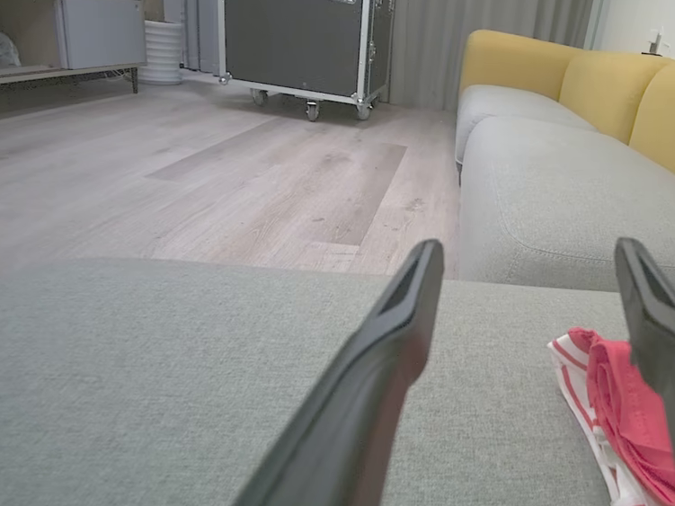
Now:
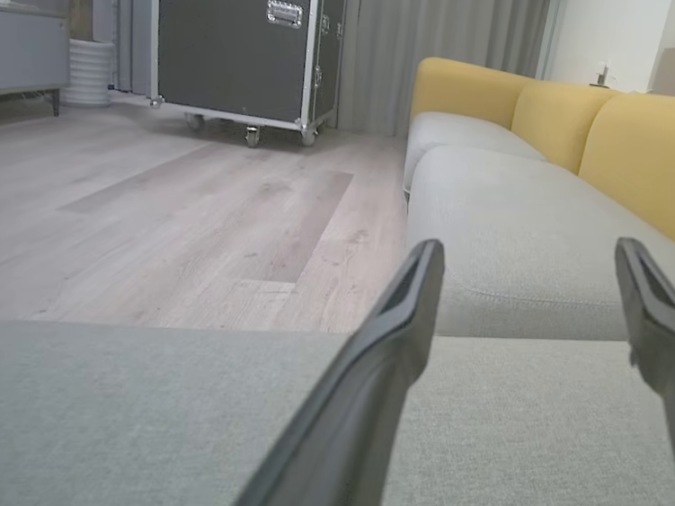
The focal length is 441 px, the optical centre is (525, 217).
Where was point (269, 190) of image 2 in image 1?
[330, 161]
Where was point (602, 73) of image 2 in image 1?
[654, 41]
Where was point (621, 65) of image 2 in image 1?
[674, 31]
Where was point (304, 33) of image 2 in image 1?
[359, 9]
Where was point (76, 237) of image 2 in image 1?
[164, 202]
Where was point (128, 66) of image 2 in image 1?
[196, 46]
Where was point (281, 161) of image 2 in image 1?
[340, 134]
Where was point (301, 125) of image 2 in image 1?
[357, 99]
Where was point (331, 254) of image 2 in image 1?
[390, 221]
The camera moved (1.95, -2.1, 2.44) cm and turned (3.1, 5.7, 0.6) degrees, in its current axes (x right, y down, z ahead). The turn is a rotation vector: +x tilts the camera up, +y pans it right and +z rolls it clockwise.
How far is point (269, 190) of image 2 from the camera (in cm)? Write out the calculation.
Match in image 1: (330, 161)
Lens distortion: small
Corrected for the turn = (330, 161) rotated by (-3.1, -5.7, -0.6) degrees = (276, 185)
Parallax in x = 276 − 269 = 7 px, too small to triangulate
Depth by eye ≈ 172.3 cm
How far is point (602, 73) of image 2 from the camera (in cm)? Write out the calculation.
Match in image 1: (654, 41)
Lens distortion: small
Corrected for the turn = (654, 41) rotated by (-3.1, -5.7, -0.6) degrees = (604, 71)
Parallax in x = 604 − 602 = 2 px, too small to triangulate
Depth by eye ≈ 233.3 cm
